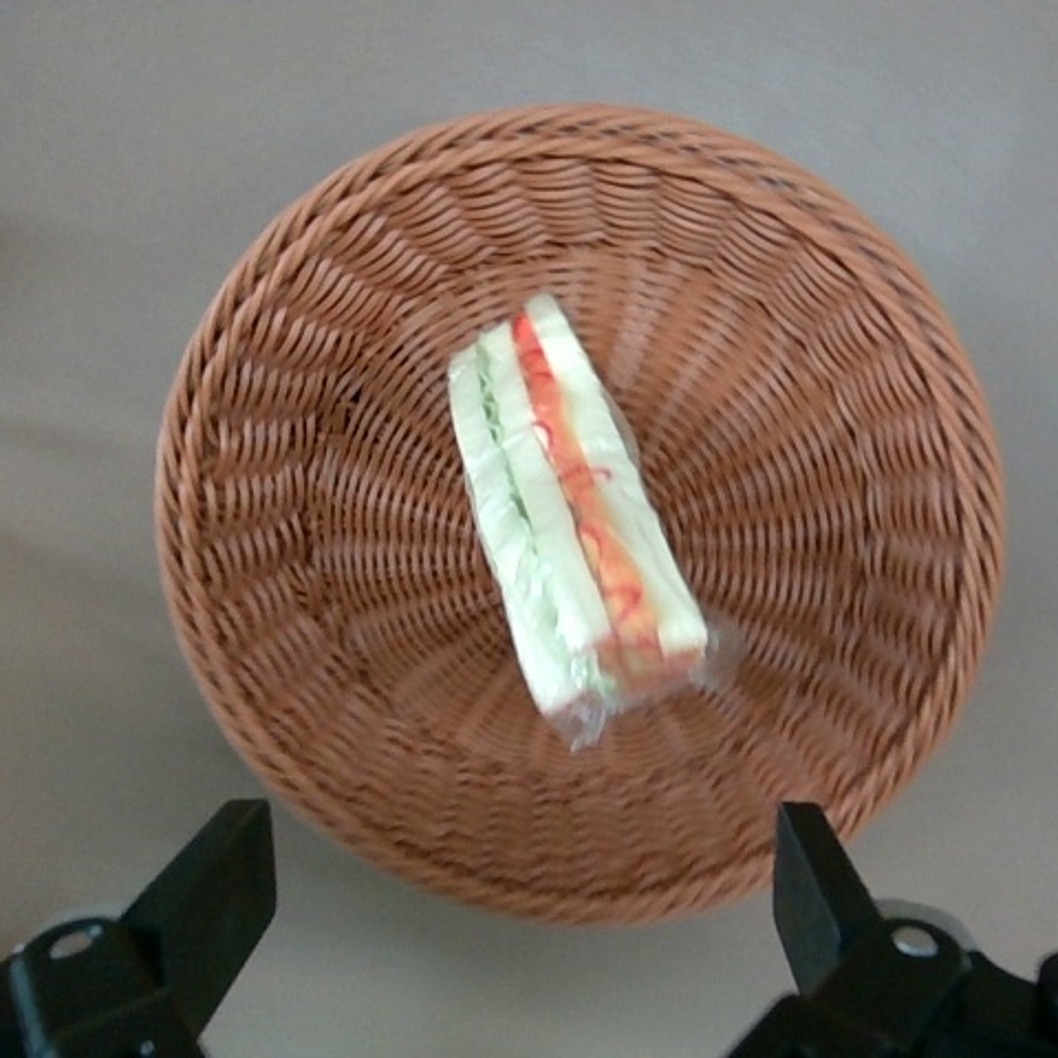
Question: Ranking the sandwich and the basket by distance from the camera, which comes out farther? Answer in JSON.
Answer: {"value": "basket"}

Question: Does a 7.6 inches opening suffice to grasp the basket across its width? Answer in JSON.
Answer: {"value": false}

